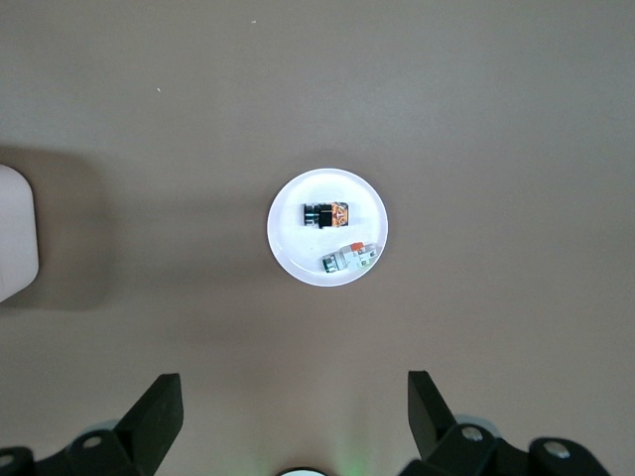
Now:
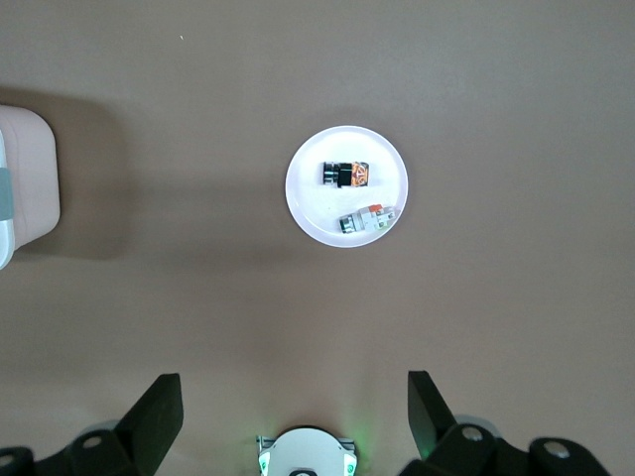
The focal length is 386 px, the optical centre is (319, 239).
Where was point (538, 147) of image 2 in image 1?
[510, 180]
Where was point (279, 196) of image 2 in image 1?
[261, 240]
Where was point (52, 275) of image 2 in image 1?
[31, 328]
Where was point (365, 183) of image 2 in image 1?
[346, 223]
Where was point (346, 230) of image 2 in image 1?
[330, 269]
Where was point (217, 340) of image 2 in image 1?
[205, 385]
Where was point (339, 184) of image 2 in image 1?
[320, 225]
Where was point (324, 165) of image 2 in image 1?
[305, 207]
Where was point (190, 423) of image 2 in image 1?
[180, 473]
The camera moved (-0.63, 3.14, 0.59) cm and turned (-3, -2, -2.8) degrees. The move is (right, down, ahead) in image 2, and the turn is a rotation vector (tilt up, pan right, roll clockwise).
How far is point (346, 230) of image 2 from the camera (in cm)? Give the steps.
In image 1: (330, 269)
Lens distortion: small
Without the rotation = (330, 269) rotated by (3, 2, 2.8) degrees = (342, 250)
Disparity in y = 250 - 230 = 20 px
Pixels from centre = 250 - 239 = 11 px
Depth = (focal length * move down - pixels from centre * move ahead) / disparity = (386 * 3.14 - 11 * 0.59) / 20 = (1212.04 - 6.49) / 20 = 1205.55 / 20 = 60.3 cm
